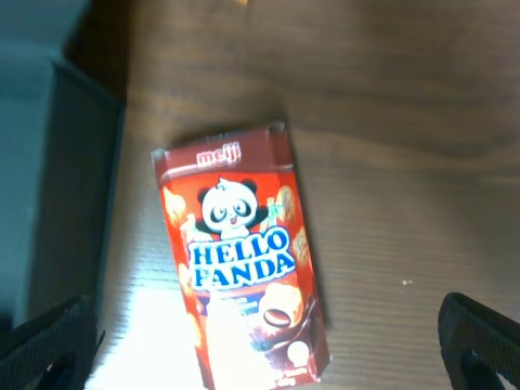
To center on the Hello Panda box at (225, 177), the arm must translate left.
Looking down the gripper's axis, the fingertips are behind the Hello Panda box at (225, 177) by 10.2 centimetres.
